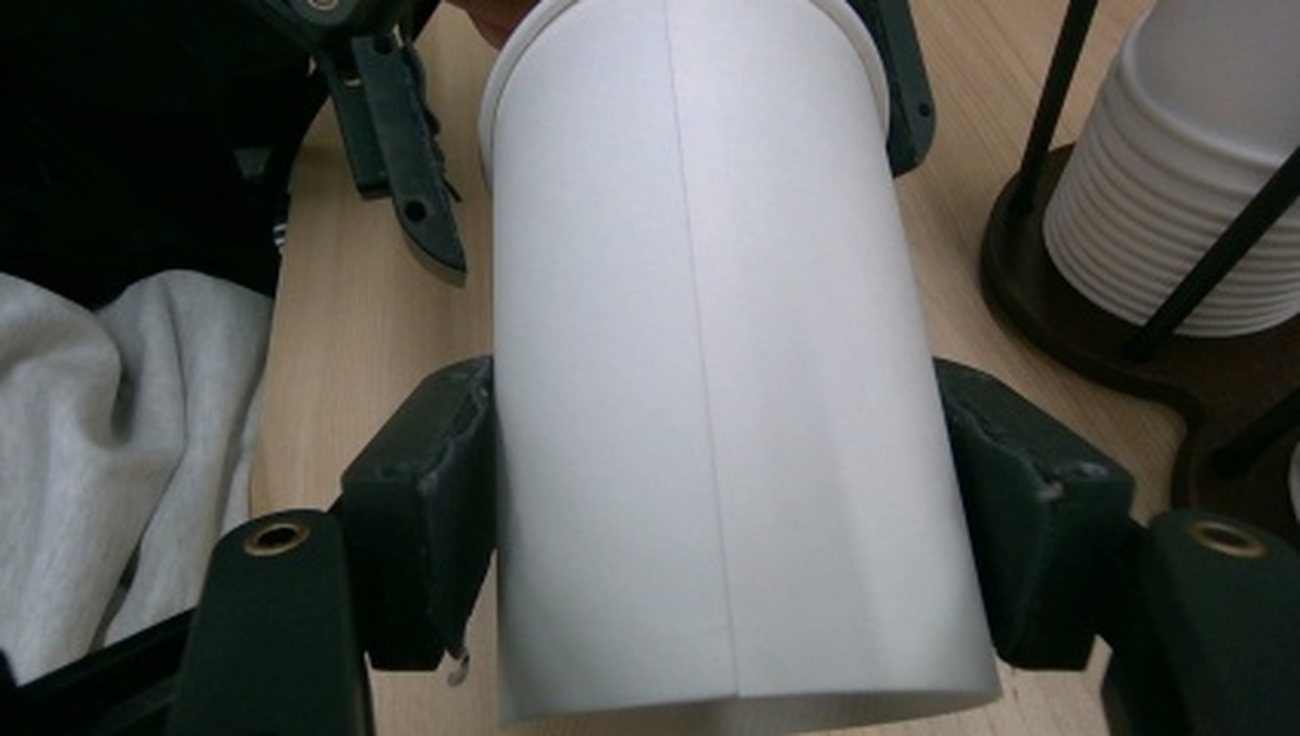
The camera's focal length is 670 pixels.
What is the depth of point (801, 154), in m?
0.079
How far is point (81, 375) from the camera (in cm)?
24.0
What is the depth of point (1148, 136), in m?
0.166
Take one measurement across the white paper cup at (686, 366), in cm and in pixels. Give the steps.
True size ~ 5.3 cm
Endpoints: (494, 373), (929, 358)
Apparent size = sqrt((929 - 494)**2 + (373 - 358)**2) = 435 px
